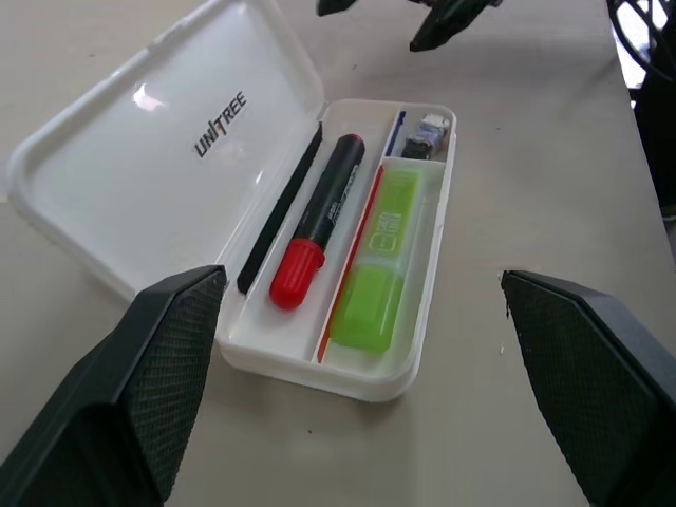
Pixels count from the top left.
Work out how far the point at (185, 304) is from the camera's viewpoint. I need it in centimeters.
7.8 cm
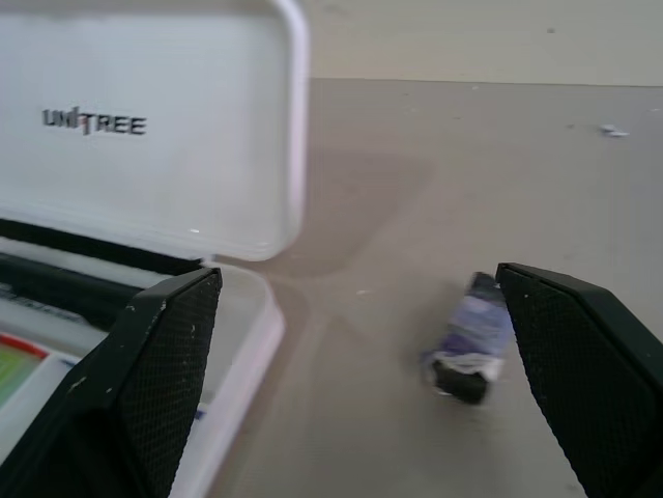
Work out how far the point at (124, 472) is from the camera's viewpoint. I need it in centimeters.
6.0 cm
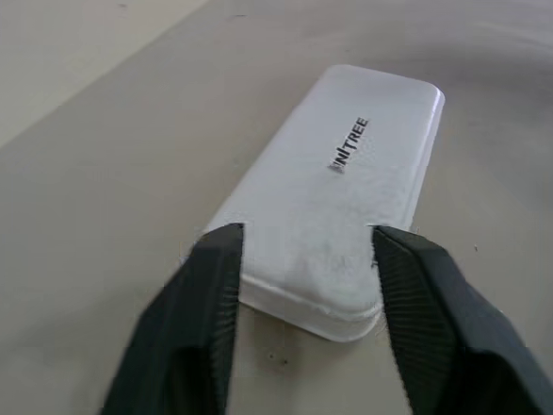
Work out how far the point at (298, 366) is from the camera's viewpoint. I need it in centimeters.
14.8 cm
